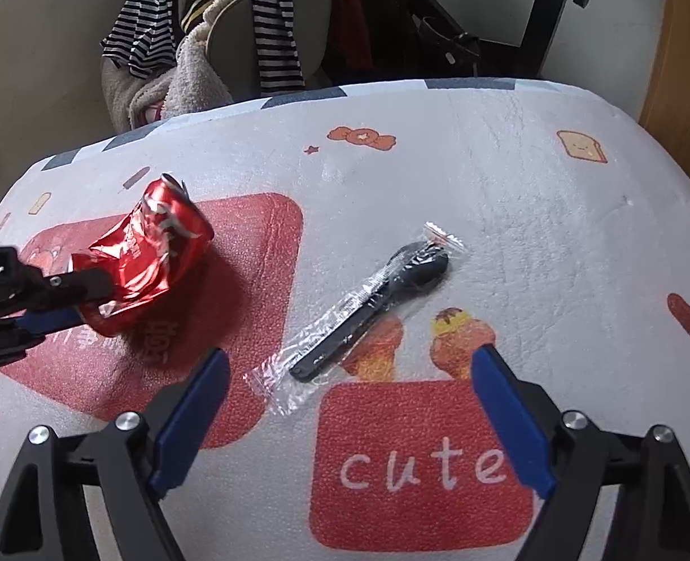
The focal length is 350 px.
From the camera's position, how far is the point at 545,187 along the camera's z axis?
0.204m

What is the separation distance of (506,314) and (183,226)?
17.9 cm

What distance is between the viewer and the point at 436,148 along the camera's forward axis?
24.4cm

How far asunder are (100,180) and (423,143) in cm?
36.3

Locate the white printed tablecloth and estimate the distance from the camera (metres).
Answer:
(550,235), 0.181 metres

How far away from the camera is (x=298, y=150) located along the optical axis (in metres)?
0.272

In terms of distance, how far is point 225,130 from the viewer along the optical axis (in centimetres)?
32.4

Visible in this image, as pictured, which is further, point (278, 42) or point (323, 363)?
point (278, 42)

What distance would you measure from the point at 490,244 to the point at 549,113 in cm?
18.6

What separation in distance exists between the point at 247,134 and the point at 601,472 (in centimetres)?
34.9

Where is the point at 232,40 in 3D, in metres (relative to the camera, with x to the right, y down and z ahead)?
(-0.182, -0.377, 0.434)

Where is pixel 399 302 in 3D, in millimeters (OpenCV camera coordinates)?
(28, 11, 176)

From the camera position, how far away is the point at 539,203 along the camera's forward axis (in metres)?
0.197

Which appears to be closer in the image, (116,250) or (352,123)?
(116,250)

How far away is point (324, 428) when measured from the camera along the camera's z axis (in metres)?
0.145

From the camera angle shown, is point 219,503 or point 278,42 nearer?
point 219,503

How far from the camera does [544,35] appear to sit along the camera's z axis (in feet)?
1.619

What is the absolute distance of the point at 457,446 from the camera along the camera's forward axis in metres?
0.130
